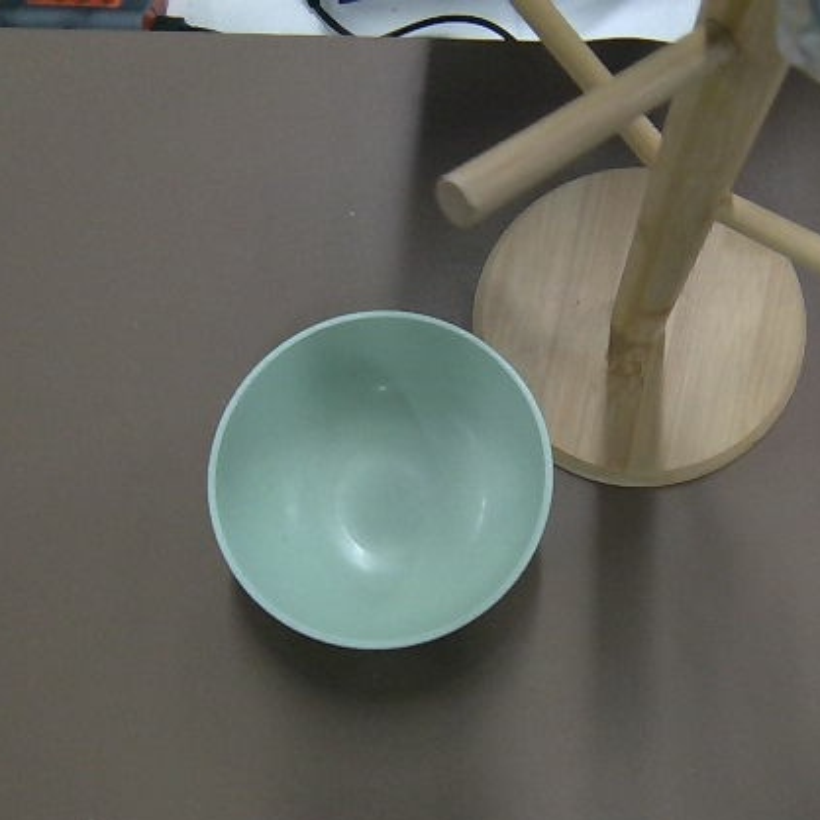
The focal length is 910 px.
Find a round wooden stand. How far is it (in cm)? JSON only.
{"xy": [667, 422], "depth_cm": 39.9}
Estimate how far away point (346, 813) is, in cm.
38.2
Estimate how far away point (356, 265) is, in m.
0.429
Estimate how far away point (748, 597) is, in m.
0.394
